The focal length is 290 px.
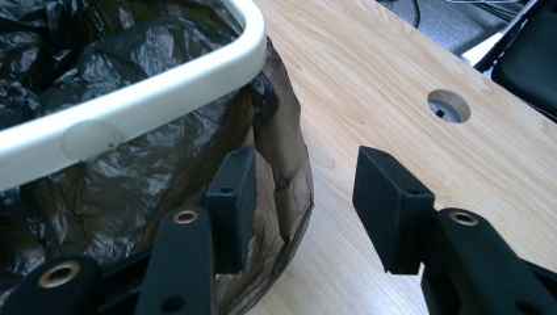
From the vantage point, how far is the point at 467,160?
287 mm

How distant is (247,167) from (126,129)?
46 mm

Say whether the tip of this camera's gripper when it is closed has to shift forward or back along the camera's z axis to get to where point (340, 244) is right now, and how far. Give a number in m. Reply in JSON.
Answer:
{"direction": "forward", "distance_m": 0.119}

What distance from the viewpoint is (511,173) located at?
0.930 ft

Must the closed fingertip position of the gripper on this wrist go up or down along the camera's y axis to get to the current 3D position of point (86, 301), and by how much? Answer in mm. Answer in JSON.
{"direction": "down", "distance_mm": 20}

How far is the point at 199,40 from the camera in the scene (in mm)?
124

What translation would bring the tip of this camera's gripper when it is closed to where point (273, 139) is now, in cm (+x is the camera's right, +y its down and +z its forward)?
(-1.1, -1.5, 3.3)

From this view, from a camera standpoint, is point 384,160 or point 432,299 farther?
point 384,160

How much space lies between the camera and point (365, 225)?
96mm

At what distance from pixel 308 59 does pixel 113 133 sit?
0.921ft

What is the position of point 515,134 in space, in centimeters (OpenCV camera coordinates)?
(26.1, -2.5, 31.1)

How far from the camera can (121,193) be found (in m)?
0.12

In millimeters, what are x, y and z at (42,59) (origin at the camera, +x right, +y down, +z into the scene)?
(-132, -54, 158)

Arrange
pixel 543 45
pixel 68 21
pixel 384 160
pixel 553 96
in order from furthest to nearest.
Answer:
pixel 543 45 > pixel 553 96 > pixel 68 21 > pixel 384 160

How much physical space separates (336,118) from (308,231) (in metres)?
0.12

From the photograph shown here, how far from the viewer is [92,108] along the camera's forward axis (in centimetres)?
9.0

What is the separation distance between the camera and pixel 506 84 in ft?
2.12

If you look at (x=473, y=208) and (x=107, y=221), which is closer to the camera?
(x=107, y=221)

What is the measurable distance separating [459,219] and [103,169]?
0.12 meters

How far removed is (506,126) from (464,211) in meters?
0.33

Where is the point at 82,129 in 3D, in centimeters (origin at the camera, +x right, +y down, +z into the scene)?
(-6.2, -0.9, 8.9)

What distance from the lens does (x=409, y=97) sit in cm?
32.3

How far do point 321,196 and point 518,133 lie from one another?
9.58 inches

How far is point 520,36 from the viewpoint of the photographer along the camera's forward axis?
2.260 ft

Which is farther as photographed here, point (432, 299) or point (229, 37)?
point (229, 37)

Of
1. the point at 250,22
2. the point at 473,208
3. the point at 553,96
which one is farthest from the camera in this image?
the point at 553,96

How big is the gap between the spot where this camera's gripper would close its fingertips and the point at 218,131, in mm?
42
